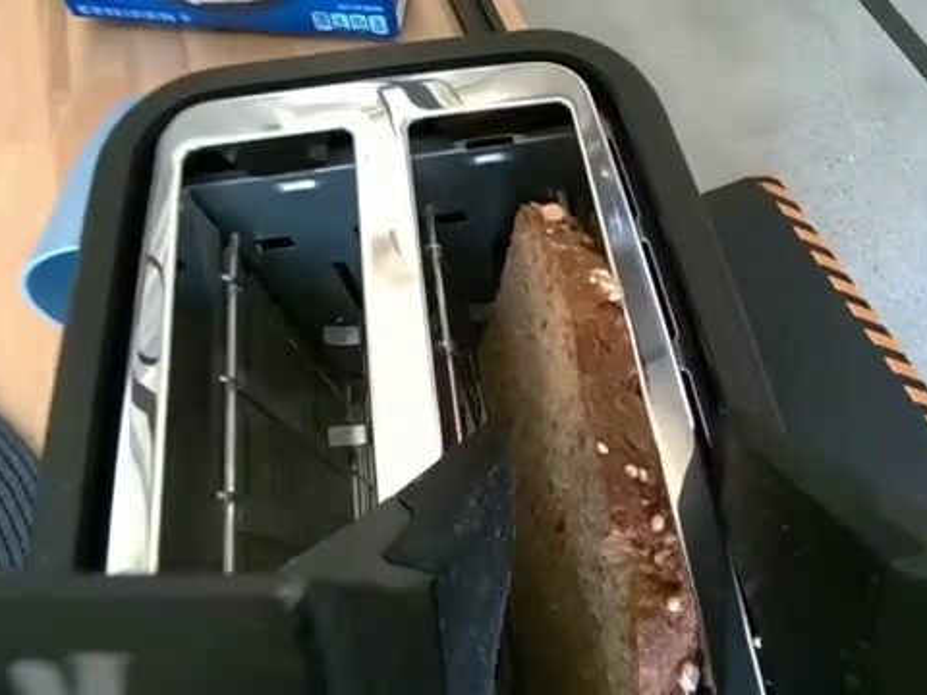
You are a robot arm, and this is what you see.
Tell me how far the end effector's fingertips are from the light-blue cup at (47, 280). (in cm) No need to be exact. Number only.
26
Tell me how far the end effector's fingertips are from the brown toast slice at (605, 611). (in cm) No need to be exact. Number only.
3
